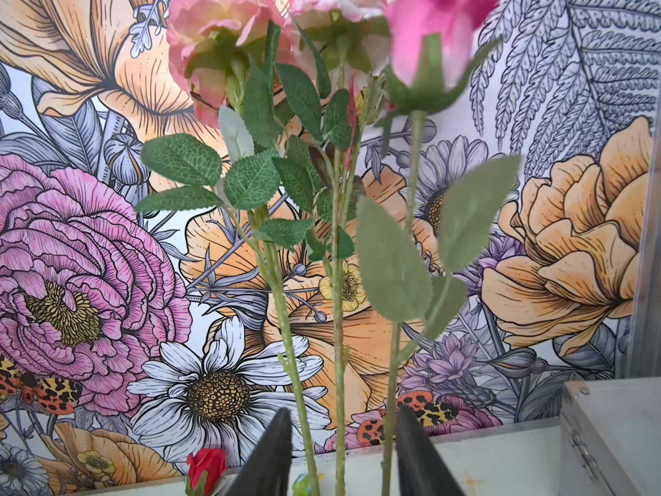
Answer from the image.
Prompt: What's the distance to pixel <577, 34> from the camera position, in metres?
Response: 0.246

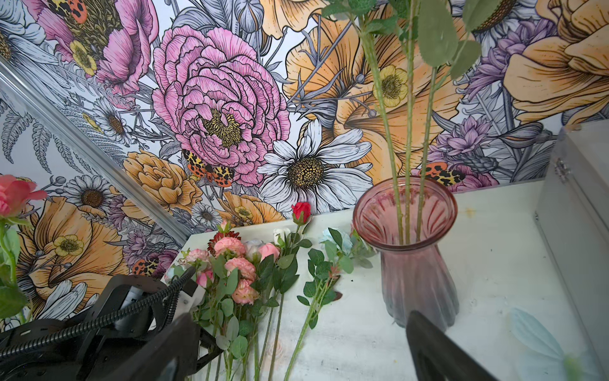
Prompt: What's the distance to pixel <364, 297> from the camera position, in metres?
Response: 0.400

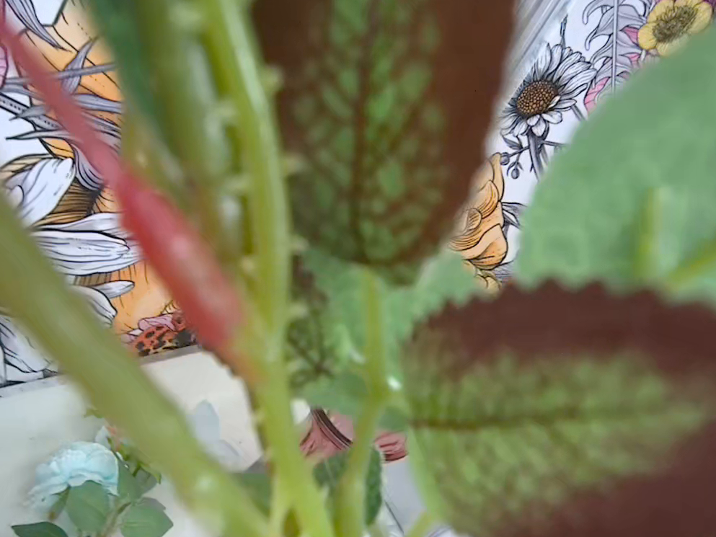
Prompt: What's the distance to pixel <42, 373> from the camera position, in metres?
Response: 0.505

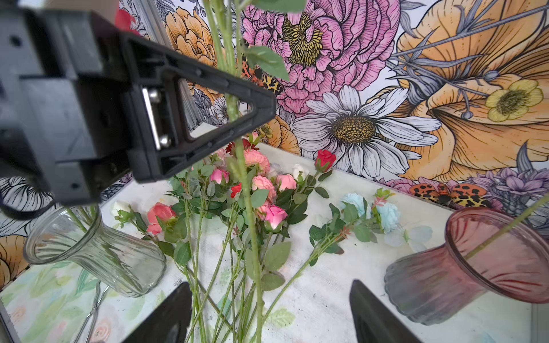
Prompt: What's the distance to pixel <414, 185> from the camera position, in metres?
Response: 0.513

